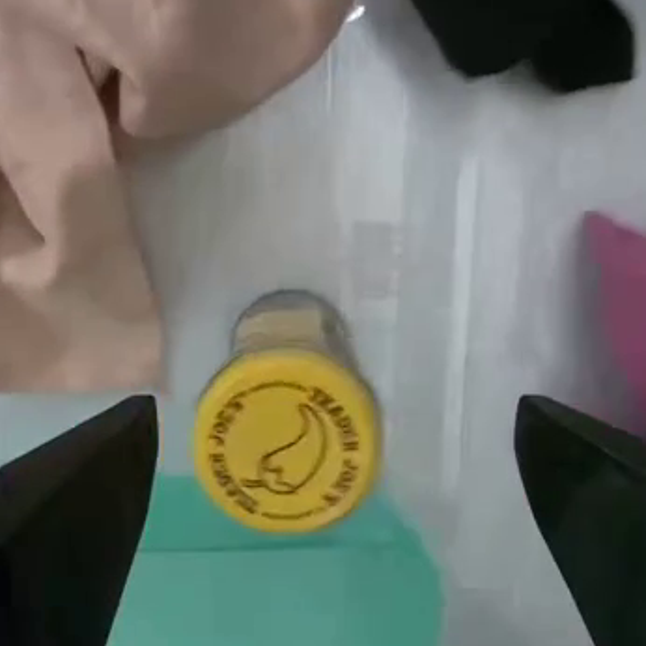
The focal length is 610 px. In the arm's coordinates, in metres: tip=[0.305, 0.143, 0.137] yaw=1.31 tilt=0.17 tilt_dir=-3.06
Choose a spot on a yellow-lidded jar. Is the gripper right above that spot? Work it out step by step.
Yellow-lidded jar: pixel (284, 434)
Spot straight below the gripper: (340, 374)
Gap right in the image ≈ -0.014 m
Gap up in the image ≈ -0.015 m
Image right, in the arm's axes = (cos(yaw), sin(yaw)) = (cos(1.31), sin(1.31)) = (0.258, 0.966)
Image up, in the arm's axes = (-sin(yaw), cos(yaw)) = (-0.966, 0.258)
Move = gap right × image right + gap up × image up = -0.014 × (0.258, 0.966) + (-0.015) × (-0.966, 0.258) = (0.011, -0.017) m
Target = tip + move = (0.305, 0.143) + (0.011, -0.017) = (0.316, 0.126) m
Length of the move = √(0.011² + (-0.017)²) = 0.02025 m
Lined up (within 0.02 m)? 0.02025 ≥ 0.02, so no
